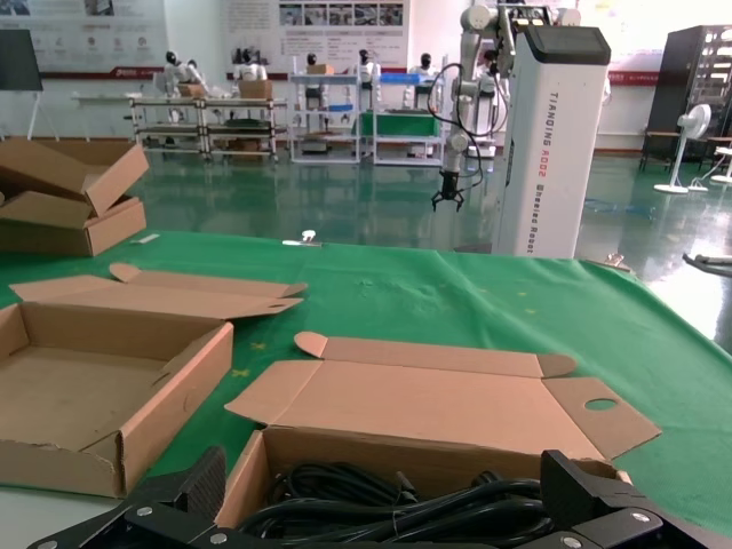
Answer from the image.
Estimate, in the real 3D scene, the distance from the surface at x=144, y=335 to the surface at x=553, y=324. Use meters.
Just about 0.49 meters.

Estimate, in the real 3D scene, the distance from the surface at x=66, y=21 to the surface at x=581, y=66. Use meters.
Just about 6.56 meters.

Estimate, in the real 3D scene, the distance from the surface at x=427, y=140 to the surface at x=397, y=189. Use meters.
Just about 0.82 meters.

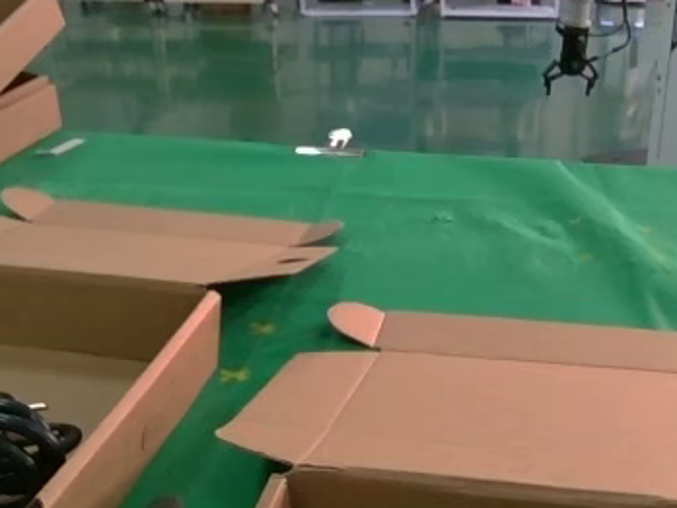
Estimate, in the real 3D scene, the distance from the surface at x=76, y=343 to the surface at x=413, y=76. Use meters.
Just about 3.66 meters.

Estimate, in the real 3D scene, the distance from the surface at x=271, y=71 to the surface at x=565, y=294. Use meters.
Just about 3.80 meters.

Estimate, in the real 3D scene, the distance from the surface at x=627, y=88 to the surface at x=236, y=392. Use meters.
Just about 3.69 meters.

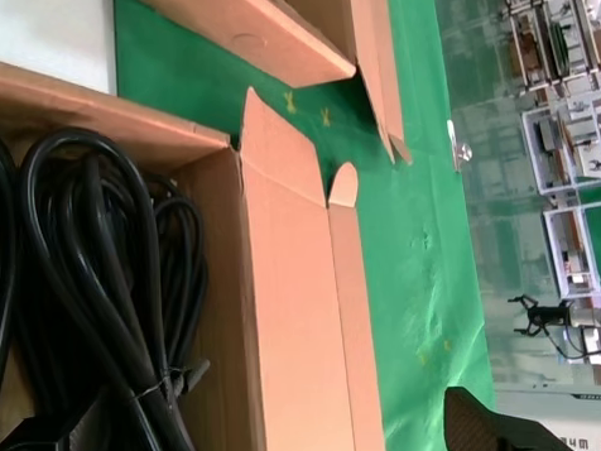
Estimate, in the real 3D scene, the distance from the surface at x=515, y=75 to the surface at x=135, y=263. Use meters.
Just about 5.77 meters.

Estimate, in the real 3D scene, the distance from the surface at x=554, y=196 to the surface at x=243, y=195. Use meters.
Just about 5.17 meters.

Estimate, in the real 3D scene, the distance from the surface at x=541, y=204 to the surface at x=356, y=182. Use meters.
Just about 5.16 meters.

